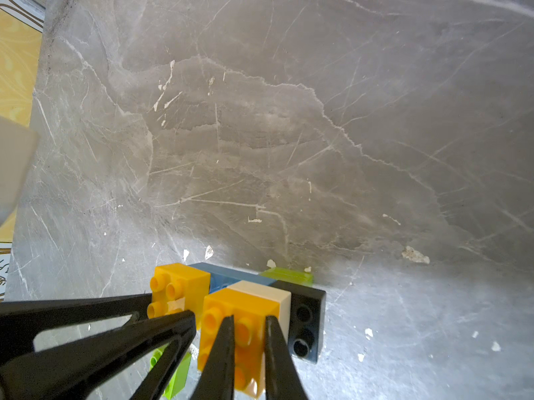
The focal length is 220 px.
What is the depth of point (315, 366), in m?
0.154
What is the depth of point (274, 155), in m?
0.177
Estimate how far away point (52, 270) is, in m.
0.303
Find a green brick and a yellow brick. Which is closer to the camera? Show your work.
Green brick: pixel (289, 274), depth ≈ 15.4 cm
Yellow brick: pixel (227, 302), depth ≈ 9.0 cm
Comparison: 9.0 < 15.4
Answer: yellow brick
